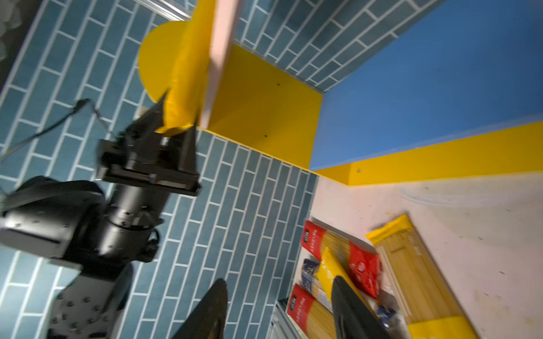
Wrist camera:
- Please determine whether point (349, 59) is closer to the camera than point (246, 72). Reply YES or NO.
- NO
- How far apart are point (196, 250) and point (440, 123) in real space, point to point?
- 63.3 centimeters
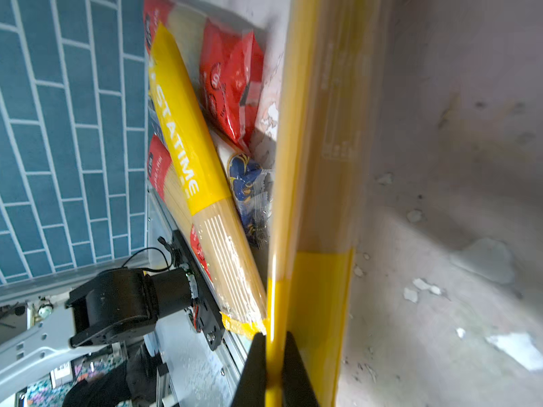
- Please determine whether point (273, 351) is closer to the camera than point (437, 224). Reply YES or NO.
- YES
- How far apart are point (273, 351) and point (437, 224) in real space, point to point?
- 9.6 centimeters
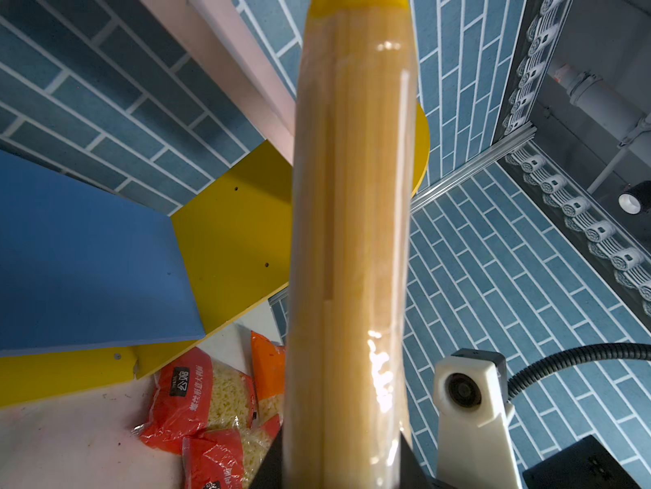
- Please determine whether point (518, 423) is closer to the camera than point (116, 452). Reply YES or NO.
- NO
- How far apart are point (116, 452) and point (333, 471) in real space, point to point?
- 45.4 centimeters
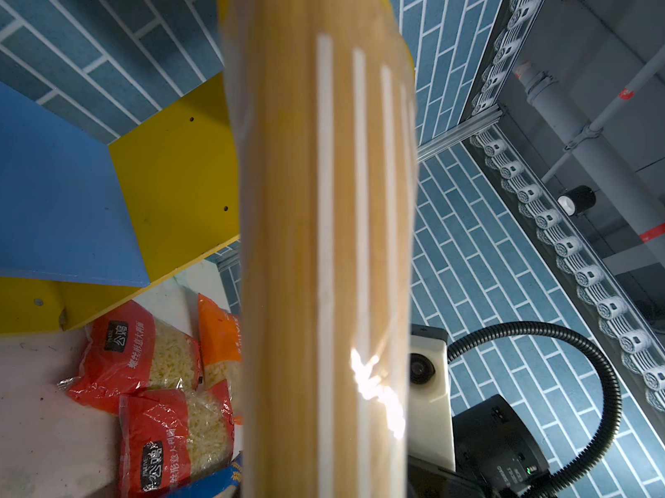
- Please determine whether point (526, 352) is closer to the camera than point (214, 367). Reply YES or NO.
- NO
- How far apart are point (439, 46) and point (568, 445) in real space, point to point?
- 84.7 centimeters
